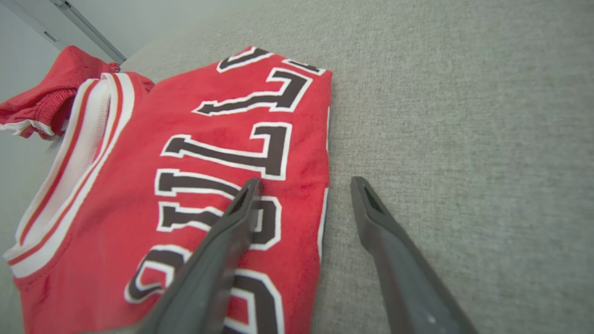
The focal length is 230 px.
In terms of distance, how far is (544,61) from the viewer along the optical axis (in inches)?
3.82

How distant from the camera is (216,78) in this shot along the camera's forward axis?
0.134m

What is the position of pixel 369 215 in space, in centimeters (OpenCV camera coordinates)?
(2.6, 1.8, 8.1)

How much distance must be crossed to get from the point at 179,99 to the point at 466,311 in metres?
0.162

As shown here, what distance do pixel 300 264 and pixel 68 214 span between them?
0.146 m

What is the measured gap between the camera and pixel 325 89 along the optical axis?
121 mm

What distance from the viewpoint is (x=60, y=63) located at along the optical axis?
0.298 metres

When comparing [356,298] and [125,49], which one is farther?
[125,49]

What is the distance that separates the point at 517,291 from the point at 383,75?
11.1cm

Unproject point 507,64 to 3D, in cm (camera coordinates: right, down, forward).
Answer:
(9.9, -4.8, 10.3)

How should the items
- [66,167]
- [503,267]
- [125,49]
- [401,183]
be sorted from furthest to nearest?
[125,49], [66,167], [401,183], [503,267]

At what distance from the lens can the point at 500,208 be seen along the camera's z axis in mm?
78

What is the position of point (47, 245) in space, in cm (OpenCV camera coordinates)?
(-15.3, 4.9, 13.4)

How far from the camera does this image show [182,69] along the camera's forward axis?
253 millimetres

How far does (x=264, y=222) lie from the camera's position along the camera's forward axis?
0.092m

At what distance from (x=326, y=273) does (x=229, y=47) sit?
0.235 m

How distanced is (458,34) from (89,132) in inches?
9.86

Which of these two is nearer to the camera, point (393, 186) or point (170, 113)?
point (393, 186)

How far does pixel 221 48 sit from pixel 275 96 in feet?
0.564

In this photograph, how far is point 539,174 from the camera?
0.255 feet

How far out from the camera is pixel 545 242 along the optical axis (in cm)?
6.9

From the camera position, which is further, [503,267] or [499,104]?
[499,104]

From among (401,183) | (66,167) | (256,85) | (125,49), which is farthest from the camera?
(125,49)
